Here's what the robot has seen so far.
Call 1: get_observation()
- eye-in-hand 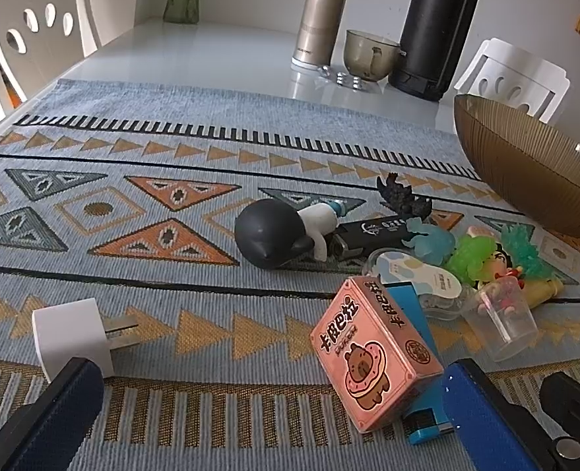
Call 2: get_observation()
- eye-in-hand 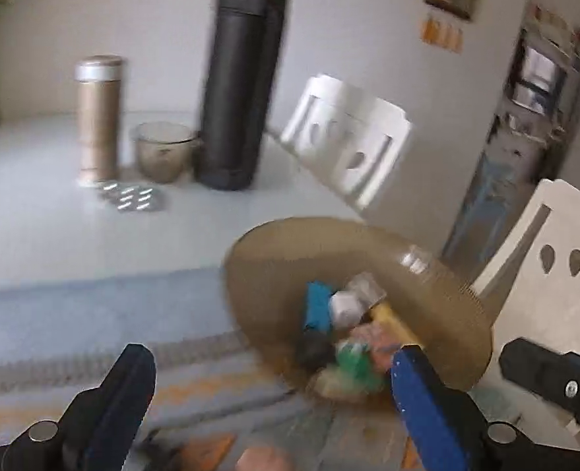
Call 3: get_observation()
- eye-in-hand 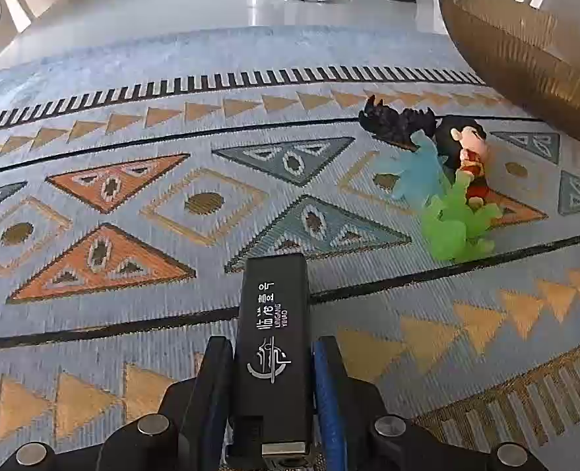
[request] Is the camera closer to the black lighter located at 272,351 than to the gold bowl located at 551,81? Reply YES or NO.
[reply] YES.
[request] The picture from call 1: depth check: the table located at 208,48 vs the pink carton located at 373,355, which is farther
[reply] table
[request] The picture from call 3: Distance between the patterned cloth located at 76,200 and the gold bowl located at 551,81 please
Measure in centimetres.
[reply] 31.1
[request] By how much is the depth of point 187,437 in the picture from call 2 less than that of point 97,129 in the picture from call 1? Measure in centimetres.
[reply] 4.9
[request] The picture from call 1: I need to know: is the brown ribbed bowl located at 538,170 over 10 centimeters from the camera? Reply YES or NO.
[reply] YES.
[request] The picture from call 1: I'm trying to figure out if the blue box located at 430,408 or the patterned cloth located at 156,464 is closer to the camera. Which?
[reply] patterned cloth
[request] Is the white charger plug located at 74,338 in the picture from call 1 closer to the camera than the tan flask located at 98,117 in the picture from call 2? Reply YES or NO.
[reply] YES.
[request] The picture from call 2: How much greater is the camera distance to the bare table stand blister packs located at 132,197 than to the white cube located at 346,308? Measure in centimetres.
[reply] 15.2
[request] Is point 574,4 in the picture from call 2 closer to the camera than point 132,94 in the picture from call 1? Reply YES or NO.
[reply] NO.
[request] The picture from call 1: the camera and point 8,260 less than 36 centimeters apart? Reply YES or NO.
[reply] YES.
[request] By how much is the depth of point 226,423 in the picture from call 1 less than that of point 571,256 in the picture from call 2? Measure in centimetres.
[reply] 48.0
